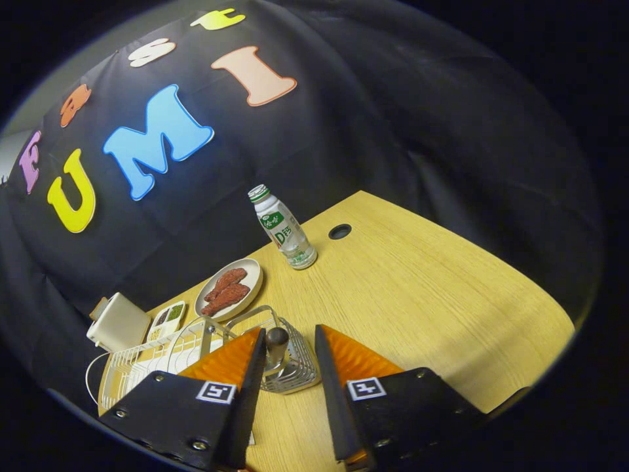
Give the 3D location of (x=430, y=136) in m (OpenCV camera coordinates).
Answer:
(0.337, -0.324, 0.482)

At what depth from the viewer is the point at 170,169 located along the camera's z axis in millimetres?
483

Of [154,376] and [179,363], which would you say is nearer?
[154,376]

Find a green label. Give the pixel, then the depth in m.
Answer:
(272, 220), 0.356 m

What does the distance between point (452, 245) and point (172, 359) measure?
58.8 centimetres

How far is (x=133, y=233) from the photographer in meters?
0.516

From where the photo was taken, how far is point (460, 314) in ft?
0.616

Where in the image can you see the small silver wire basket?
(293, 373)

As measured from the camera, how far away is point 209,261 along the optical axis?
62.1 centimetres

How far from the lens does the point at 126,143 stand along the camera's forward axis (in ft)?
1.302

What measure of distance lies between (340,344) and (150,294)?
0.817 m

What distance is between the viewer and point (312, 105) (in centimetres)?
50.6

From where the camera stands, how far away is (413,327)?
210 mm

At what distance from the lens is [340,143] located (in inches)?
22.59

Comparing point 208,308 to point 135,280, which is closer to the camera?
point 208,308

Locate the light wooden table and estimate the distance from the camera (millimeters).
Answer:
(420, 308), 228 millimeters

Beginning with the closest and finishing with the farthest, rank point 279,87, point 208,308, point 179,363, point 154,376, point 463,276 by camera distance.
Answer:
point 154,376
point 463,276
point 179,363
point 208,308
point 279,87

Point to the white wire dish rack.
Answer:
(158, 360)

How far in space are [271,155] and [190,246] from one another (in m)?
0.400

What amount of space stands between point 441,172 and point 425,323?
0.537m

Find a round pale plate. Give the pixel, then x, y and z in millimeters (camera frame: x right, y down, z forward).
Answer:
[250,274], at (-154, 107, 497)

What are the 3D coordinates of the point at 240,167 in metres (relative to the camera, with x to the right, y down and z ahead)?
(-0.199, -0.219, 0.537)
